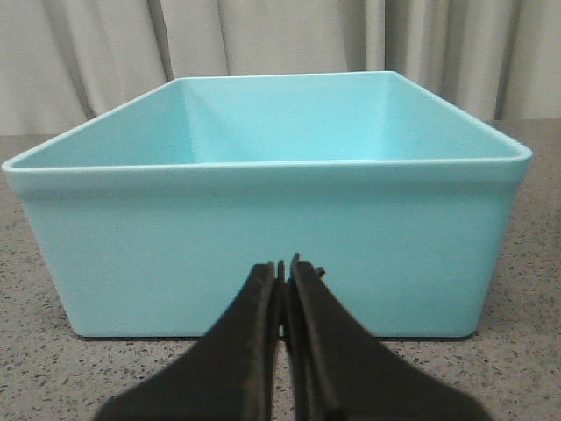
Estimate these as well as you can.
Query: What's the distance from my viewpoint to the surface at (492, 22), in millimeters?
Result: approximately 620 mm
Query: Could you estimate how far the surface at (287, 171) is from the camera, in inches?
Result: approximately 7.3 in
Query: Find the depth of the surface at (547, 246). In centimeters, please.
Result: approximately 31.4 cm
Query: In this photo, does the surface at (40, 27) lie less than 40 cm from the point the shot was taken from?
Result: no
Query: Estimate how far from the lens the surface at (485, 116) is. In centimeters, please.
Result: approximately 68.2 cm
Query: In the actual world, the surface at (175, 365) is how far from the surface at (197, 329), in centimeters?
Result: approximately 17.0 cm
